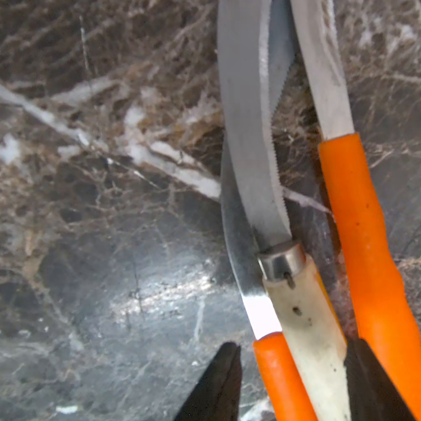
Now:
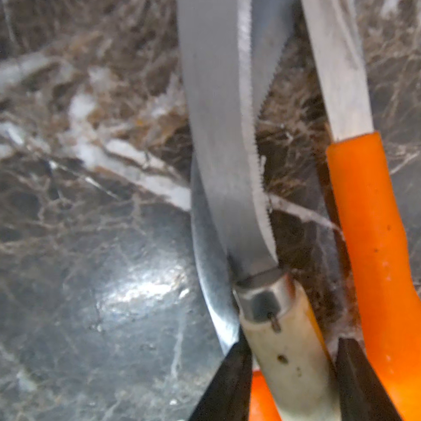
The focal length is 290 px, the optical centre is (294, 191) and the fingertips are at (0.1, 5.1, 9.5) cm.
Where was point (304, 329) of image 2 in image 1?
[313, 287]
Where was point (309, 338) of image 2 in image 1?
[317, 295]
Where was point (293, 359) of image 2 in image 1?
[305, 310]
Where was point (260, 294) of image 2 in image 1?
[279, 258]
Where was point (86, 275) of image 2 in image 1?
[129, 250]
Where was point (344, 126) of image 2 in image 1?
[331, 128]
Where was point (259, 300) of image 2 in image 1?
[277, 263]
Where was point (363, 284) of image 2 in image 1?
[349, 254]
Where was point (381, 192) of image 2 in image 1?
[361, 178]
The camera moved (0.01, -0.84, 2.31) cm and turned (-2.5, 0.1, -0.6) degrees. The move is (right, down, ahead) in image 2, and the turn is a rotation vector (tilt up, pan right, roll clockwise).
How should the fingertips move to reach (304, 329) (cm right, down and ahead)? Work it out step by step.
In image 1: (313, 287)
Lens distortion: small
Corrected for the turn = (313, 287) rotated by (2.5, -0.1, 0.6) degrees = (311, 273)
Shift in y = 273 - 329 = -56 px
Pixels from centre = 273 - 191 = 82 px
Depth = (focal length * move down - pixels from centre * move ahead) / shift = (290 * (-0.84) - 82 * 2.31) / (-56) = (-243.6 - 189.42) / (-56) = -433.02 / (-56) = 7.7 cm
Right of the camera ~ 0.3 cm
Down from the camera ~ 3.4 cm
From the fingertips = (right, down, depth) - fingertips = (0.3, 3.4, 7.7) - (0.1, 5.1, 9.5) = (0.2, -1.7, -1.8) cm
Between the fingers? no
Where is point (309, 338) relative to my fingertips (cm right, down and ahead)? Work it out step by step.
In image 1: (317, 295)
Lens distortion: small
Corrected for the turn = (317, 295) rotated by (2.5, -0.1, 0.6) degrees = (315, 281)
Shift in y = 281 - 338 = -57 px
Pixels from centre = 281 - 191 = 90 px
Depth = (focal length * move down - pixels from centre * move ahead) / shift = (290 * (-0.84) - 90 * 2.31) / (-57) = (-243.6 - 207.9) / (-57) = -451.5 / (-57) = 7.9 cm
Right of the camera ~ 0.4 cm
Down from the camera ~ 3.8 cm
From the fingertips = (right, down, depth) - fingertips = (0.4, 3.8, 7.9) - (0.1, 5.1, 9.5) = (0.3, -1.3, -1.6) cm
Between the fingers? no
